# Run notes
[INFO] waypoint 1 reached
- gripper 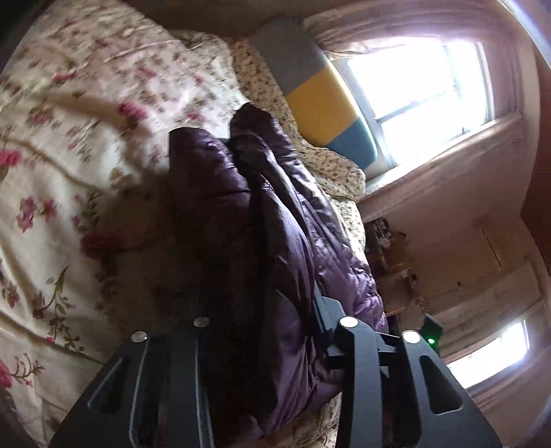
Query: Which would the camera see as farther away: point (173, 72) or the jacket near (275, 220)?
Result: point (173, 72)
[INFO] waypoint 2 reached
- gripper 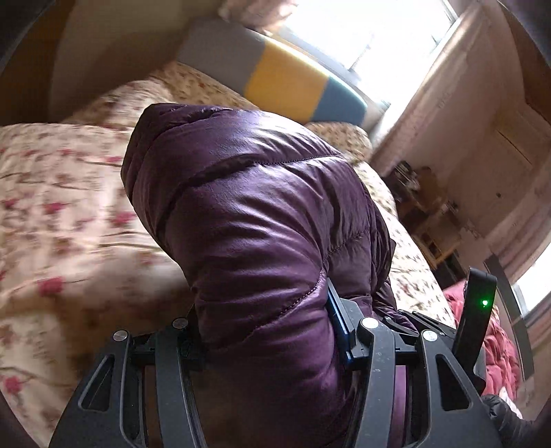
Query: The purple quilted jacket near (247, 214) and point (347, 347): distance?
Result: 7.0 cm
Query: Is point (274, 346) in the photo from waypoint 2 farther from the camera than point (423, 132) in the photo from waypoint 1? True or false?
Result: false
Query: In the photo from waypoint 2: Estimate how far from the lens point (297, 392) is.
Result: 6.5 cm
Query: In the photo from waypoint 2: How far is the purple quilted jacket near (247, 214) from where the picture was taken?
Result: 8.5 cm
